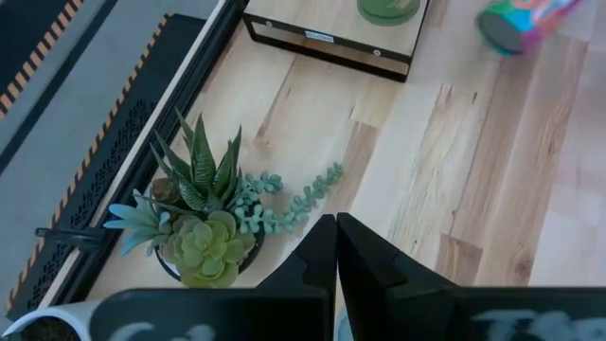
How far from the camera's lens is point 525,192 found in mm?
301

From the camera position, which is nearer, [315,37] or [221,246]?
[221,246]

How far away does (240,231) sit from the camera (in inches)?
10.20

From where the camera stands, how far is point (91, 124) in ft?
4.750

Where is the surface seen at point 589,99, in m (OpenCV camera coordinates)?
(0.298, -0.078, 0.319)

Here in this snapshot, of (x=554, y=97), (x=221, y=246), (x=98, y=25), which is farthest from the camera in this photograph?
(x=98, y=25)

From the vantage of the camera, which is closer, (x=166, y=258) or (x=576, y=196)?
(x=166, y=258)

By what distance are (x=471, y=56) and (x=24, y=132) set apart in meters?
1.942

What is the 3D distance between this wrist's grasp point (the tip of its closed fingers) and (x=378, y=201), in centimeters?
21.8

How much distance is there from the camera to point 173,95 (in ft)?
1.199

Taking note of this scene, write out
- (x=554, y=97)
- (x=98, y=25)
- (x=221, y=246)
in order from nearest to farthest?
(x=221, y=246)
(x=554, y=97)
(x=98, y=25)

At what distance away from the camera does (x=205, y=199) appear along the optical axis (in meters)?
0.244

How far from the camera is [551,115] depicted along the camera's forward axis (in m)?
0.320

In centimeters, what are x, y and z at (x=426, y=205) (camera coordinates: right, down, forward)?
(12.2, 3.2, 31.0)

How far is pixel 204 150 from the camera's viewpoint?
23.6cm

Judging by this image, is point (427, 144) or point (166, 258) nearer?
point (166, 258)

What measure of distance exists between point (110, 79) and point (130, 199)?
58.34 inches

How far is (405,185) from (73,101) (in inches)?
69.37

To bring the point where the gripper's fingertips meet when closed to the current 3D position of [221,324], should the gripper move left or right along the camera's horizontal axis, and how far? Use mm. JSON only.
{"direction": "left", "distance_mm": 20}

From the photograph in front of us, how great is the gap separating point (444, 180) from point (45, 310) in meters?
0.383

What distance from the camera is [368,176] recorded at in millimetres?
326

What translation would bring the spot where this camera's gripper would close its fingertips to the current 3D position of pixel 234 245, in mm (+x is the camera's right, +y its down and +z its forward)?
(-69, 40, 143)

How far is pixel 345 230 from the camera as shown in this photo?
0.089m

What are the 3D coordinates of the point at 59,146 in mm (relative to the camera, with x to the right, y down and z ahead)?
(-1166, -129, 1433)

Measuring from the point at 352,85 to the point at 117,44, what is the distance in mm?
1680

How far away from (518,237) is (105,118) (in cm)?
166.4

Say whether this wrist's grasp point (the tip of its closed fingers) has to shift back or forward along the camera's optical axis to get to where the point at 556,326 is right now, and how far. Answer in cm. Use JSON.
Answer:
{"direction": "back", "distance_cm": 7.4}
